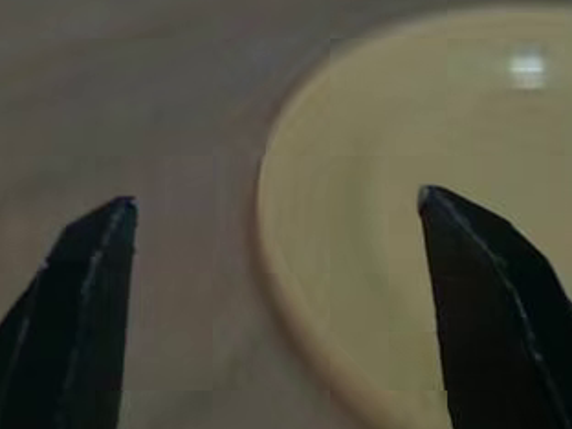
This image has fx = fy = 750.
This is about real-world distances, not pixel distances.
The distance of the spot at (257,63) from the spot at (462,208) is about twenty-three centimetres.
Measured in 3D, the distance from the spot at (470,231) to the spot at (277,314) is fifteen centimetres.
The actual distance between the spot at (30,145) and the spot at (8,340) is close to twenty-three centimetres.
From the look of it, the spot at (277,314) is twenty-four centimetres from the camera.
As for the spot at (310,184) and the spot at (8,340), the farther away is the spot at (310,184).
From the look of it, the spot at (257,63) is thirty-two centimetres from the camera.
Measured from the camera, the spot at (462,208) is ten centimetres away.
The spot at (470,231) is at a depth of ten centimetres.
